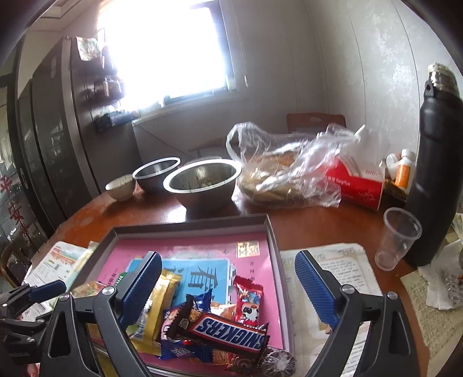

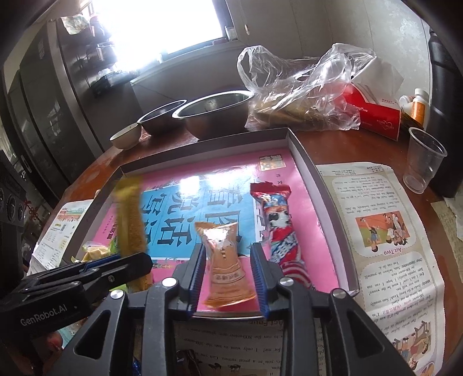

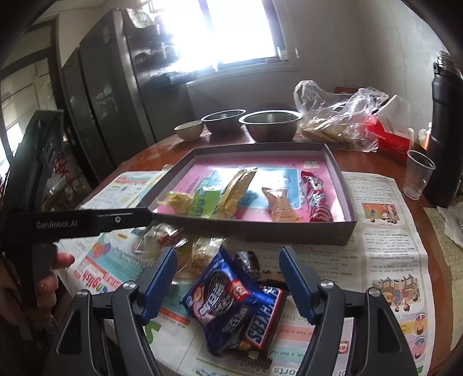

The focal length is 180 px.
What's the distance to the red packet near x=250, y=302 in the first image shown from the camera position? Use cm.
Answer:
Approx. 15.6 centimeters
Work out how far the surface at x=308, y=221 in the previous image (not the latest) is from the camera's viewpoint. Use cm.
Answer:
Approx. 15.1 centimeters
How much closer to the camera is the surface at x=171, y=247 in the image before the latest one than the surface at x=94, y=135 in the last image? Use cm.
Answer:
88.6 centimeters
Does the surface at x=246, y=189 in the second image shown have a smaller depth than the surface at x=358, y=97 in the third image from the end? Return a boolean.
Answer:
True
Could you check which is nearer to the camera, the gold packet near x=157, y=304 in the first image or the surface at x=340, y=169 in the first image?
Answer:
The gold packet near x=157, y=304 in the first image
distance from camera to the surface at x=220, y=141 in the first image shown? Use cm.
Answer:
Approx. 125.9 centimeters
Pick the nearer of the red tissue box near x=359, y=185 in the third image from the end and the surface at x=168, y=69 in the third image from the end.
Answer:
The red tissue box near x=359, y=185 in the third image from the end
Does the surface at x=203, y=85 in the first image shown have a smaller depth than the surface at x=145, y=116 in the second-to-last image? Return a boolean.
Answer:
False
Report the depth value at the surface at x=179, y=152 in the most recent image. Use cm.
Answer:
Approx. 54.7 centimeters
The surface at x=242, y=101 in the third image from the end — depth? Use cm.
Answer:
Approx. 111.2 centimeters
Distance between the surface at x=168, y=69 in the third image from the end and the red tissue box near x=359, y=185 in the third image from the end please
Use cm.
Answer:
Approx. 147.0 centimeters
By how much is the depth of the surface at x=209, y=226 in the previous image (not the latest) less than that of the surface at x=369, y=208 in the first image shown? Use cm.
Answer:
12.8 centimeters
